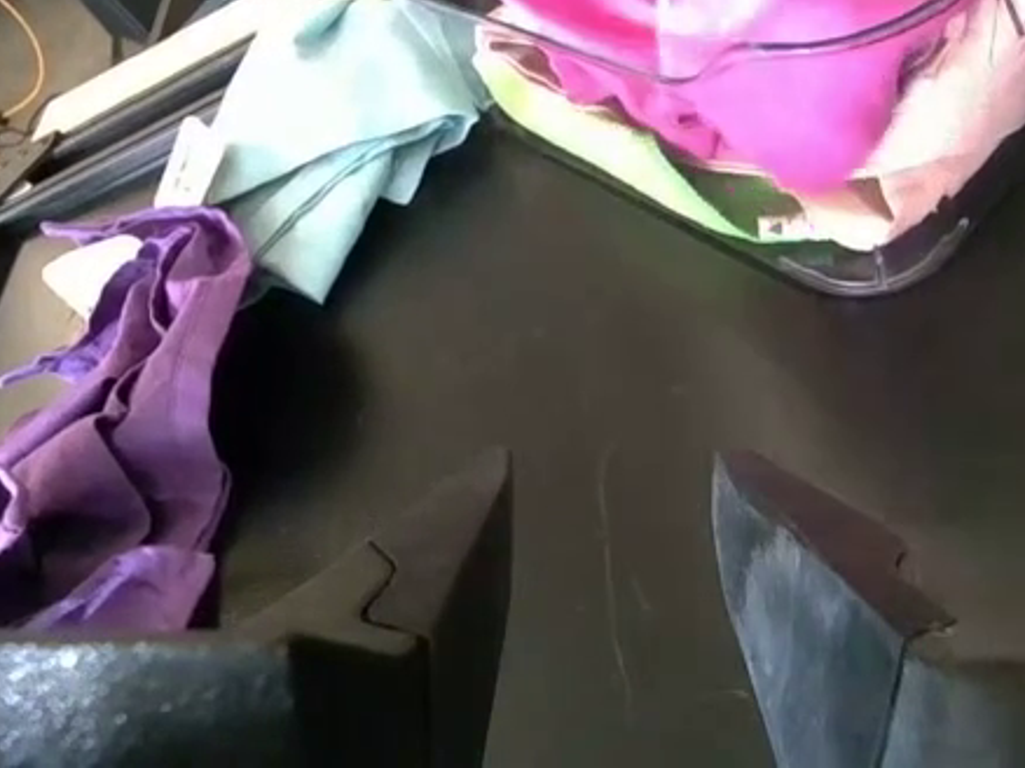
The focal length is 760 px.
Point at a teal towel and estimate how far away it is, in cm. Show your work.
Position in the image: (356, 92)
Endpoints: (250, 50), (413, 194)
Size in pixels = sqrt((413 - 250)^2 + (194 - 50)^2) = 217 px
Actual size: about 10.3 cm
Distance = focal length * actual size / size in pixels = 760 * 10.3 / 217 = 36.1 cm
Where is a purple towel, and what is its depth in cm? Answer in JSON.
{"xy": [50, 537], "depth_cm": 25.8}
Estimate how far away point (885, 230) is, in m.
0.21
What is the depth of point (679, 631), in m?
0.20
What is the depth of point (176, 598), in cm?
23.8
